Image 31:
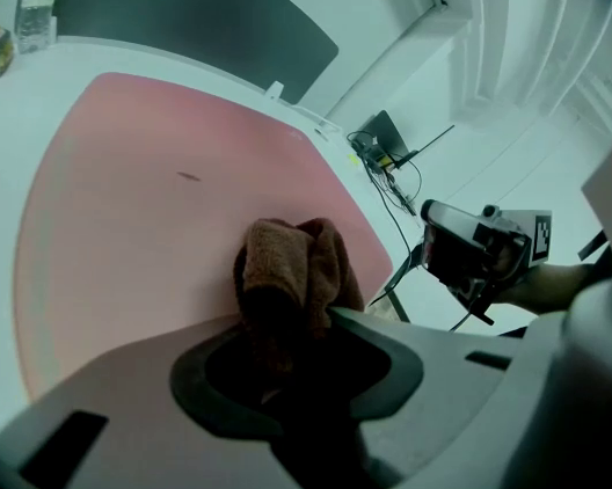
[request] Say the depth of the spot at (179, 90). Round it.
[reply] Approx. 17 centimetres.
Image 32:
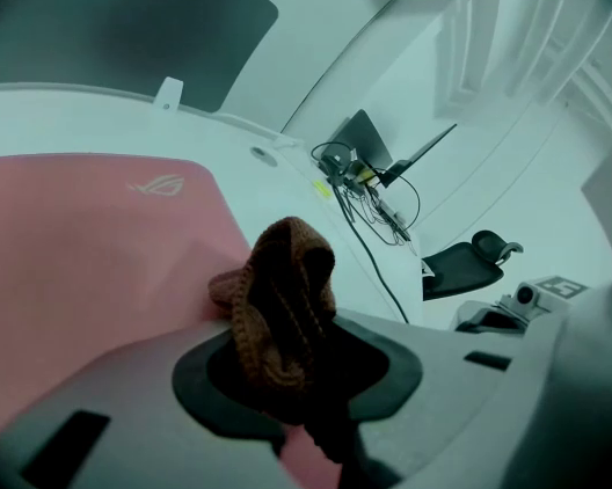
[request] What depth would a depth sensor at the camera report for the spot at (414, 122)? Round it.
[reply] Approx. 94 centimetres.
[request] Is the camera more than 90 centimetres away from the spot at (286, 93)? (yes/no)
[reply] No.
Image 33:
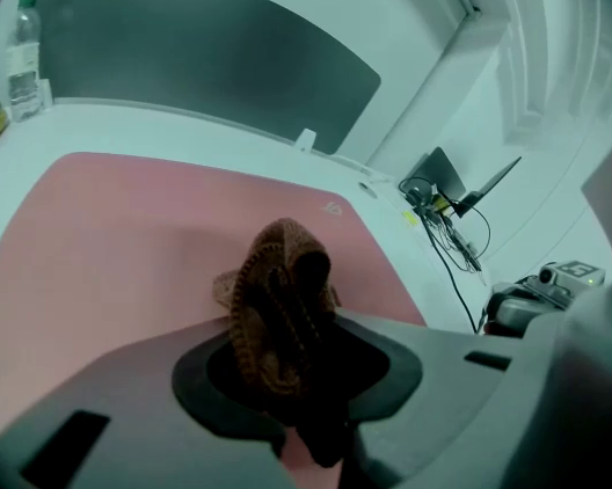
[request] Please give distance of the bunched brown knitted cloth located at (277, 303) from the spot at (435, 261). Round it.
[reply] Approx. 48 centimetres.
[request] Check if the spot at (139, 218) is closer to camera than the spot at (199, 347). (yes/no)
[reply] No.
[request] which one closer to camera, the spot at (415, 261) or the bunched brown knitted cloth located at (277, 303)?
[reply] The bunched brown knitted cloth located at (277, 303).
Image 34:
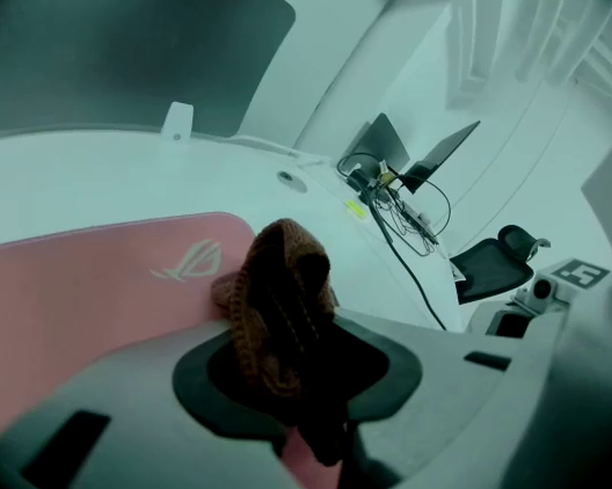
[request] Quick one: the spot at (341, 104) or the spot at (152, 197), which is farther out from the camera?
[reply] The spot at (341, 104).
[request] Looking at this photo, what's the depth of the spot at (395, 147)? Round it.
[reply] Approx. 73 centimetres.
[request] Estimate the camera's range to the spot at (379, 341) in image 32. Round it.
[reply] Approx. 7 centimetres.
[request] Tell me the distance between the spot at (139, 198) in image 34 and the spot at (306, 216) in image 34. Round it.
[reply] Approx. 21 centimetres.
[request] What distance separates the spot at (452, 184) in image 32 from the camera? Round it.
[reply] Approx. 118 centimetres.
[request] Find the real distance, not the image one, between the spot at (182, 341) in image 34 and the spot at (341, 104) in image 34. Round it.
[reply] Approx. 78 centimetres.
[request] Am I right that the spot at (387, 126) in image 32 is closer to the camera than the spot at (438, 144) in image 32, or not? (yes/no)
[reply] Yes.
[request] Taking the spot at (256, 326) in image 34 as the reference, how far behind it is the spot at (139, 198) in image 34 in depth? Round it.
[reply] Approx. 4 centimetres.
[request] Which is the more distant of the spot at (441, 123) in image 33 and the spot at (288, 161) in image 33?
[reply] The spot at (441, 123) in image 33.
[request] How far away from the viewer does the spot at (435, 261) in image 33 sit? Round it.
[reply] Approx. 41 centimetres.
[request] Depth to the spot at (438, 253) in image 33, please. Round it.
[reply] Approx. 37 centimetres.
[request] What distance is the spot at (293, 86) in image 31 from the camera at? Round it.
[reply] Approx. 42 centimetres.
